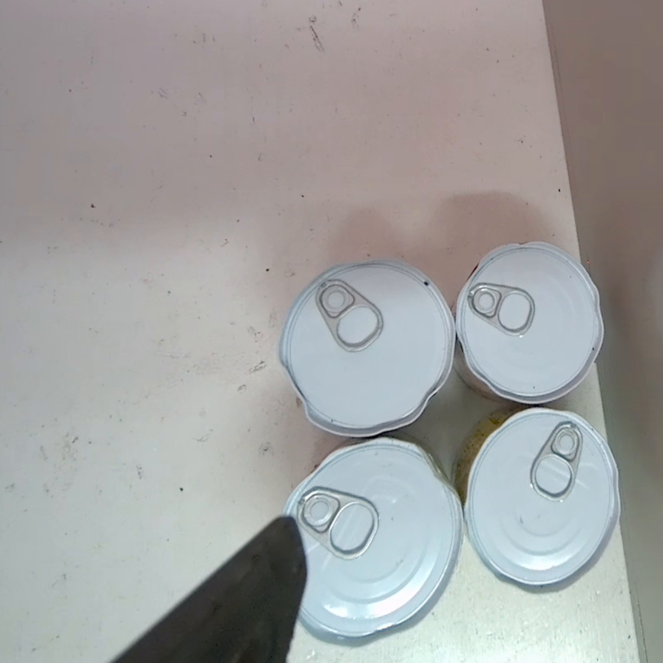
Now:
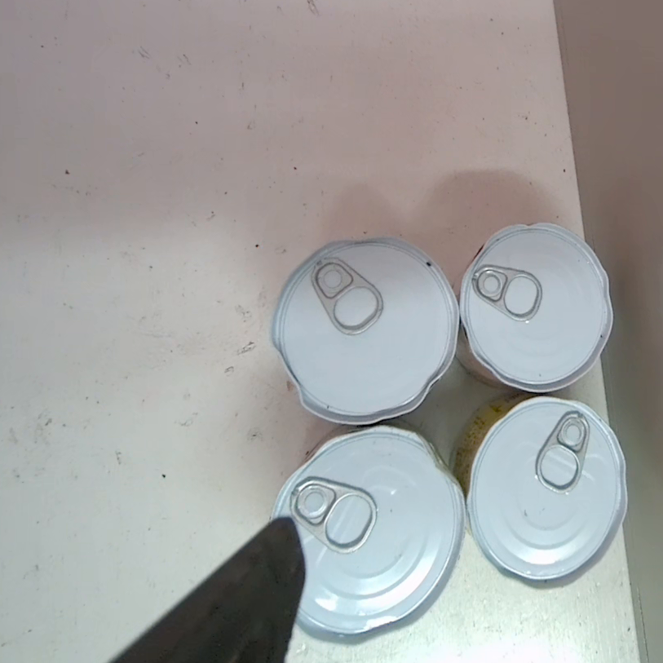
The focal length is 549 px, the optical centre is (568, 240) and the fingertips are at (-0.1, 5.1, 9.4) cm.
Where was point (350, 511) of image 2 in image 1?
[353, 519]
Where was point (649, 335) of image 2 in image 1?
[641, 347]
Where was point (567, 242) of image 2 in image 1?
[558, 259]
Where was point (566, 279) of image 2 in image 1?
[557, 294]
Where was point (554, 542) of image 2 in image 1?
[550, 549]
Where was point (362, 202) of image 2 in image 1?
[365, 226]
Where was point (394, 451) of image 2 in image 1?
[395, 461]
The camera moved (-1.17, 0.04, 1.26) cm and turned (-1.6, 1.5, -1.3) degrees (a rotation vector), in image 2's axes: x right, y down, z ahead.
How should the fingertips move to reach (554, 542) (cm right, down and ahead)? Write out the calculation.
Same point in image 1: (550, 549)
Lens distortion: small
With the camera's turn undone = (550, 549) rotated by (1.6, -1.5, 1.3) degrees = (529, 529)
Shift in x = 529 - 554 = -25 px
Pixels from centre = 529 - 568 = -39 px
Depth = (focal length * move right - pixels from centre * move ahead) / shift = (549 * (-1.17) - (-39) * 1.26) / (-25) = (-642.33 - (-49.14)) / (-25) = -593.19 / (-25) = 23.7 cm
Right of the camera ≈ -0.6 cm
Down from the camera ≈ 12.2 cm
From the fingertips = (right, down, depth) - fingertips = (-0.6, 12.2, 23.7) - (-0.1, 5.1, 9.4) = (-0.5, 7.1, 14.3) cm
Between the fingers? no
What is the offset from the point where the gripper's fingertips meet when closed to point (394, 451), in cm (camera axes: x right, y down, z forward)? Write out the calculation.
Same point in image 1: (395, 461)
Lens distortion: small
With the camera's turn undone = (395, 461) rotated by (1.6, -1.5, 1.3) degrees = (376, 441)
Shift in x = 376 - 394 = -18 px
Pixels from centre = 376 - 568 = -192 px
Depth = (focal length * move right - pixels from centre * move ahead) / shift = (549 * (-1.17) - (-192) * 1.26) / (-18) = (-642.33 - (-241.92)) / (-18) = -400.41 / (-18) = 22.2 cm
Right of the camera ≈ -7.1 cm
Down from the camera ≈ 8.0 cm
From the fingertips = (right, down, depth) - fingertips = (-7.1, 8.0, 22.2) - (-0.1, 5.1, 9.4) = (-7.0, 2.9, 12.8) cm
Between the fingers? no
